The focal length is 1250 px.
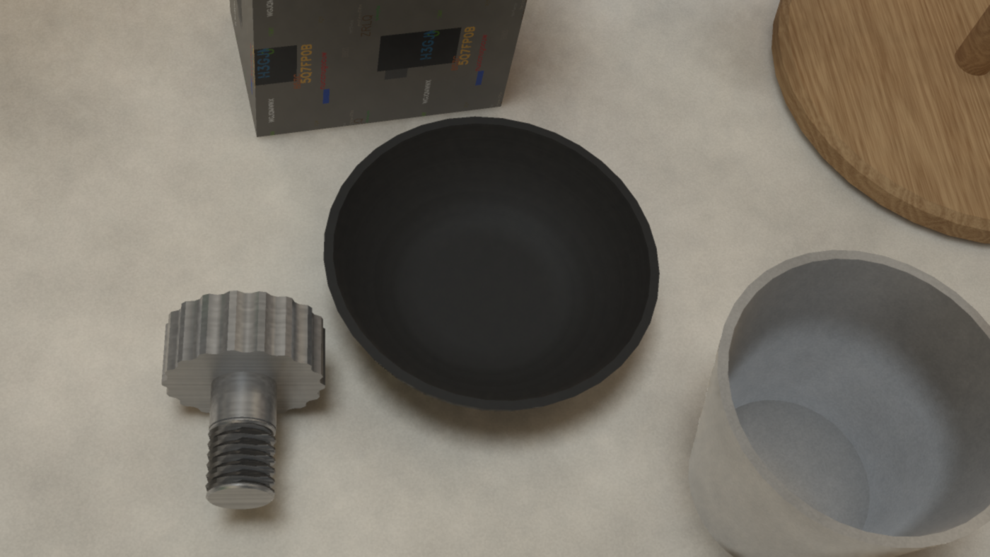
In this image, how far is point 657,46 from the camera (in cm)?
49.6

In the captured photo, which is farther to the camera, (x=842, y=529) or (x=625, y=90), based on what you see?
(x=625, y=90)

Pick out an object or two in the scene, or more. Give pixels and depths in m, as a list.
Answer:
- bolt (243, 382): 0.364 m

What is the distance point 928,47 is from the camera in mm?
499

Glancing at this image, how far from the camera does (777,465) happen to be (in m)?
0.409

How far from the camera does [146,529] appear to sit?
0.373 meters

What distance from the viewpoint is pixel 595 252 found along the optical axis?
0.430 meters

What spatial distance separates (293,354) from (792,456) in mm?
168

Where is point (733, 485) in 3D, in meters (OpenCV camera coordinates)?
(0.067, 0.058, 0.352)

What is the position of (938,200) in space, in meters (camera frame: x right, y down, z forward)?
(0.164, -0.029, 0.461)

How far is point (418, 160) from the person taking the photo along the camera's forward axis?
42.8cm

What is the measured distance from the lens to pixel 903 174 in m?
0.464

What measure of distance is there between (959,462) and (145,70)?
307mm

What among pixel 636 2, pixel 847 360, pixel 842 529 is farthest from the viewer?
pixel 636 2

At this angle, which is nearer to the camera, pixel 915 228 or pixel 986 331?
pixel 986 331

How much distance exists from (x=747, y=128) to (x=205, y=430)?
234mm

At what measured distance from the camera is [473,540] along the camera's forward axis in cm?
38.6

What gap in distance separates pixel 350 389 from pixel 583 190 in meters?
0.106
